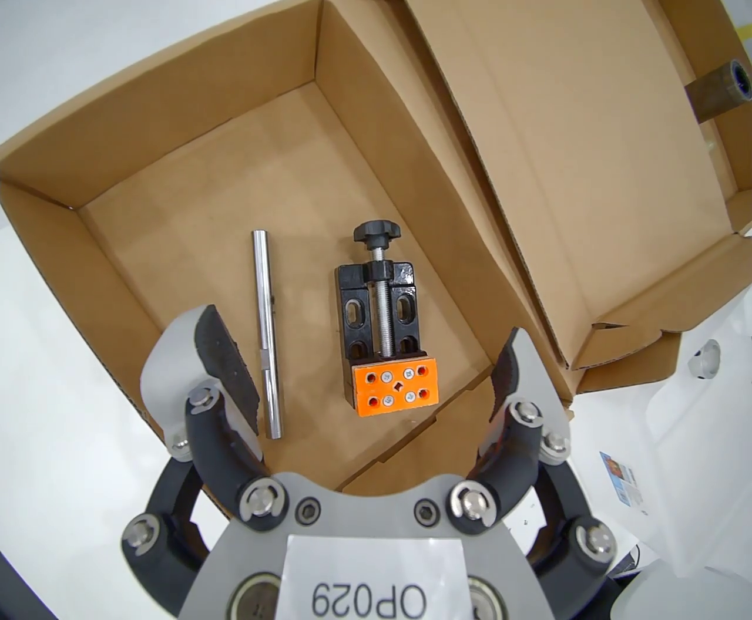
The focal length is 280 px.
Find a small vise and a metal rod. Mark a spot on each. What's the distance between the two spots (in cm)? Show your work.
Small vise: at (385, 346), depth: about 19.9 cm
Metal rod: at (267, 334), depth: about 20.9 cm
Gap across the image: about 8.7 cm
Depth gap = 20.9 - 19.9 = 1.0 cm
Distance = sqrt(gap across the image^2 + depth gap^2) = sqrt(8.7^2 + 1.0^2) = 8.8 cm
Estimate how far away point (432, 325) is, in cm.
24.1
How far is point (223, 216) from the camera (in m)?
0.204
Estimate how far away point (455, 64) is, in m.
0.174
